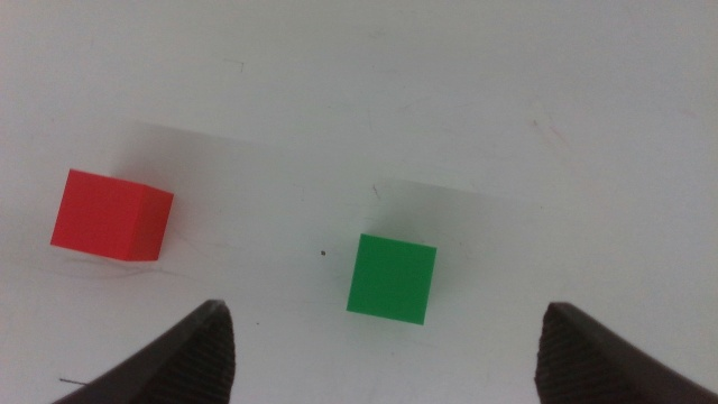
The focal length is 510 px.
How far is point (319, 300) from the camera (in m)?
0.369
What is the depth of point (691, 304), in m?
0.369
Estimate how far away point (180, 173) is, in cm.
37.9
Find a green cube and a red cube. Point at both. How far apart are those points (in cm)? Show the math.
Green cube: pixel (395, 263), depth ≈ 32.2 cm
Red cube: pixel (110, 223), depth ≈ 30.7 cm
Gap across the image ≈ 17.5 cm
Depth gap = 32.2 - 30.7 = 1.5 cm
Total distance = √(gap across the image² + depth gap²) = √(17.5² + 1.5²) = 17.6 cm
